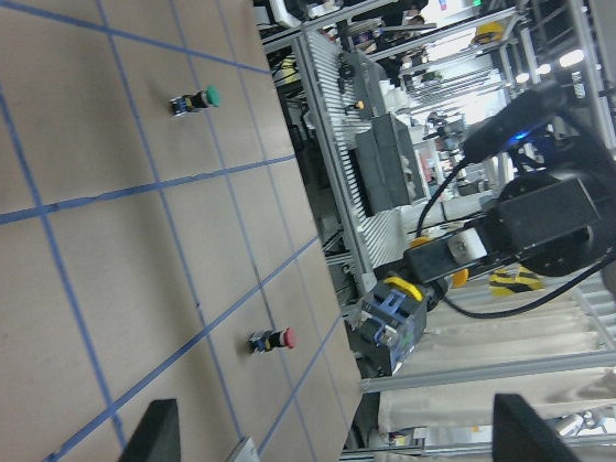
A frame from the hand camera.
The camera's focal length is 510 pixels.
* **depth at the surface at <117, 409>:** 595 mm
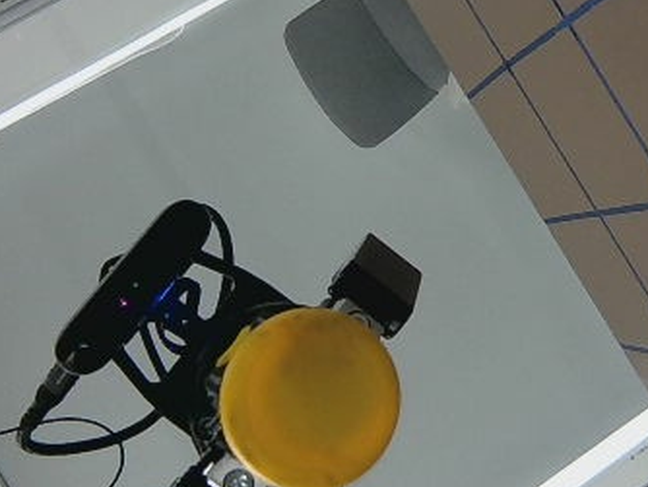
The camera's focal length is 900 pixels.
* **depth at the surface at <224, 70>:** 2596 mm
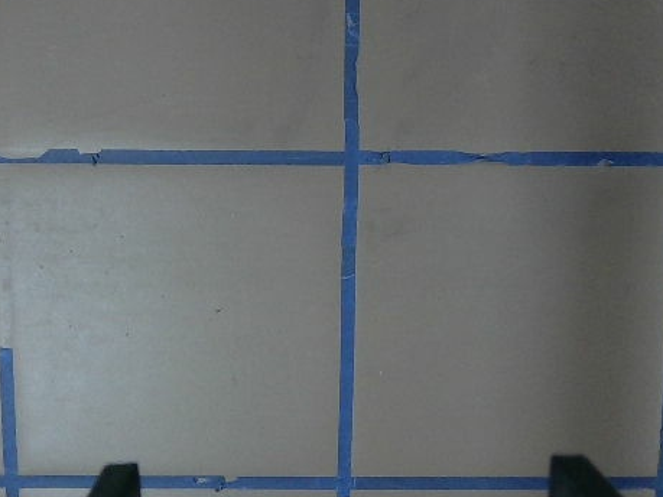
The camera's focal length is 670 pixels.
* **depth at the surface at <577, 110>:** 479 mm
